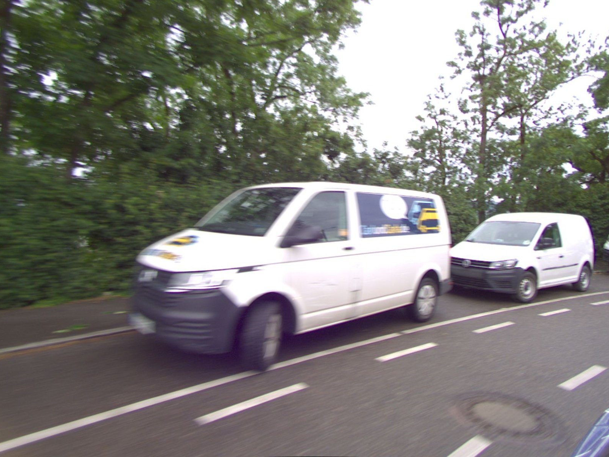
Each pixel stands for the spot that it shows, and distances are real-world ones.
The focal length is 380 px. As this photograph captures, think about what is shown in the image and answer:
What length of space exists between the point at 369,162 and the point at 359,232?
8.49 metres

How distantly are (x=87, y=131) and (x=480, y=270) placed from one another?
313 inches

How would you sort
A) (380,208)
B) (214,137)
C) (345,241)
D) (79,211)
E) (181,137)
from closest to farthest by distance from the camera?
(345,241) → (380,208) → (79,211) → (181,137) → (214,137)

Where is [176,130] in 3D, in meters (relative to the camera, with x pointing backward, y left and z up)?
(-8.00, 2.68, 1.99)

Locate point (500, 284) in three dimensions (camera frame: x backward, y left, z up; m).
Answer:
(-7.18, -3.78, -1.04)

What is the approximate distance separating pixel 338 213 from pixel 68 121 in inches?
232

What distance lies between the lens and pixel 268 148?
10.2 m

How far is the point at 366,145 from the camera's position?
12.4 metres

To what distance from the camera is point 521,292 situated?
23.7 ft

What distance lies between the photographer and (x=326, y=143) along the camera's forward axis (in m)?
10.6

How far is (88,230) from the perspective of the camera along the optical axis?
643 centimetres

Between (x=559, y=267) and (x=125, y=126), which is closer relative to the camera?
(x=125, y=126)

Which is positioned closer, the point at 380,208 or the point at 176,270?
the point at 176,270

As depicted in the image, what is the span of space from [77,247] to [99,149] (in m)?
3.12

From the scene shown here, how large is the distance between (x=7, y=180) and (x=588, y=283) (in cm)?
1175

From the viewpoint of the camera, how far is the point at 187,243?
388 cm

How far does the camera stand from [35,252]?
5.89m

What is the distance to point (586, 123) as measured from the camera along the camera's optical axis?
59.0 feet

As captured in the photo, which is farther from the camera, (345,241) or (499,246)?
(499,246)

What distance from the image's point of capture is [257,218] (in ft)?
13.6

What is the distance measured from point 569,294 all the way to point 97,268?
961cm

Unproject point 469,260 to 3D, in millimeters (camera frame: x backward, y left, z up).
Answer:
(-7570, -3357, -624)

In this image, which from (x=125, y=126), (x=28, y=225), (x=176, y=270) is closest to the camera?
(x=176, y=270)
